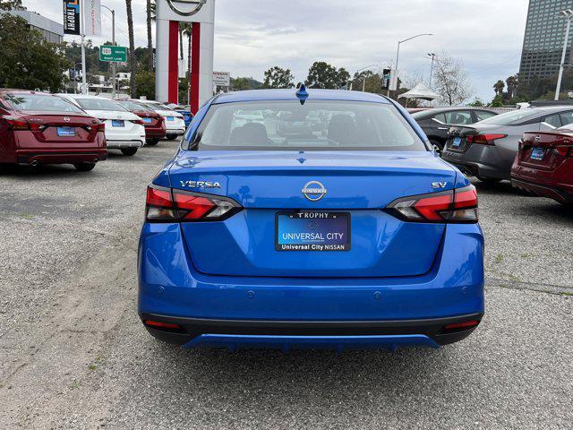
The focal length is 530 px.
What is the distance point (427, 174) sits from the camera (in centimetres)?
257

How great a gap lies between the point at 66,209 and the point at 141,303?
5193 mm

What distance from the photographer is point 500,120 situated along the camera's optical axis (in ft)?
31.3

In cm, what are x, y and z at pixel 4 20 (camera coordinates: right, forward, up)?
(-1230, 2316, 850)

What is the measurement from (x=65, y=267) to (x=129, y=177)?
6.00 m

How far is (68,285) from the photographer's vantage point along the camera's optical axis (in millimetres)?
4395

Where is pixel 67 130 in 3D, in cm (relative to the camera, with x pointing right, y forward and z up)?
(-395, 956, 153)

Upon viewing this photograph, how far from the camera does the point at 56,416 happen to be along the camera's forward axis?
2.60 metres

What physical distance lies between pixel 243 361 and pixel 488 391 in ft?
4.64

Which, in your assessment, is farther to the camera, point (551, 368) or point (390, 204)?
point (551, 368)

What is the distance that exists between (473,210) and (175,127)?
62.4ft

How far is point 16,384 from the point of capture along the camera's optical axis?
287 centimetres

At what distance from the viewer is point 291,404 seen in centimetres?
278

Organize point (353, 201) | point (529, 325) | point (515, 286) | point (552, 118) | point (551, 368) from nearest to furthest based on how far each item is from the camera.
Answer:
1. point (353, 201)
2. point (551, 368)
3. point (529, 325)
4. point (515, 286)
5. point (552, 118)

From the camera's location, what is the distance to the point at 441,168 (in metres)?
2.67

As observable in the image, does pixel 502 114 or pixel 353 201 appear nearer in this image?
pixel 353 201

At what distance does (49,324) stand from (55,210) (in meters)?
3.86

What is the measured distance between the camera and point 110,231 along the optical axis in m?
6.18

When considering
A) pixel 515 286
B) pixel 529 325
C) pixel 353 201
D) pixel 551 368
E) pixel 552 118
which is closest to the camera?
pixel 353 201

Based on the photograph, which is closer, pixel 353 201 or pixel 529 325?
pixel 353 201

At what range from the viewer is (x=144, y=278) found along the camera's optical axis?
262 cm

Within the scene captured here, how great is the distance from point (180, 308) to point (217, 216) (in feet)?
1.57

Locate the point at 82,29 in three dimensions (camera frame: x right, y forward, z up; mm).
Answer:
(-10132, 26375, 9242)
